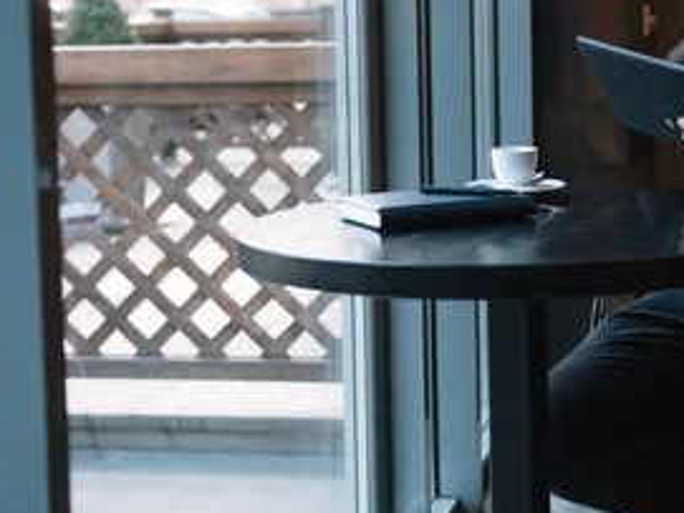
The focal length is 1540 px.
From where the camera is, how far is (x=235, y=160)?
2074 millimetres

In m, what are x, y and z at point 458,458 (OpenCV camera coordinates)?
(0.24, 0.42, 3.20)

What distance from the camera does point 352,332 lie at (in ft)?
8.49

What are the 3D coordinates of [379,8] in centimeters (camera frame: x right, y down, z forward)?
(6, -42, 258)

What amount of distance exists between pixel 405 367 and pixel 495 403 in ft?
3.31

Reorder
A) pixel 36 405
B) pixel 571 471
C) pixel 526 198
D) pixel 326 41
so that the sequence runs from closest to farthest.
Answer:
1. pixel 36 405
2. pixel 526 198
3. pixel 571 471
4. pixel 326 41

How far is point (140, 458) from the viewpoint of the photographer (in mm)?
1794

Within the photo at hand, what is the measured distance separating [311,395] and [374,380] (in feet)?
0.69

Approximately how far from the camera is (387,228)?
167 centimetres

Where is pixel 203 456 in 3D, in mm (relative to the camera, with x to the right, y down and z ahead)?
(-176, 253, 1995)

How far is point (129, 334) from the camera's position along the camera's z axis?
171cm

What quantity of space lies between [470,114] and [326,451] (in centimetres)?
84

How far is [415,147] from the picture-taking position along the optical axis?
2.60 metres

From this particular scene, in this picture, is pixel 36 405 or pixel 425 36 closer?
pixel 36 405

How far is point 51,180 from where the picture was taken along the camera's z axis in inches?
52.5

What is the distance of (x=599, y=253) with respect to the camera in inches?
58.5

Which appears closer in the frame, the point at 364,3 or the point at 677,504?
the point at 677,504

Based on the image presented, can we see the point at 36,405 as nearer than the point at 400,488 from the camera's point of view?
Yes

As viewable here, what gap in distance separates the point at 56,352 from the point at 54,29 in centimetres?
30

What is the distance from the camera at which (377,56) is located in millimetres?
2574

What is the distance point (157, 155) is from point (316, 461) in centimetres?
80

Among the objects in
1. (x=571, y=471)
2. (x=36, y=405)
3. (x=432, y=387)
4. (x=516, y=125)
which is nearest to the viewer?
(x=36, y=405)

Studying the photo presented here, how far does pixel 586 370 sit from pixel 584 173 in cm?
166
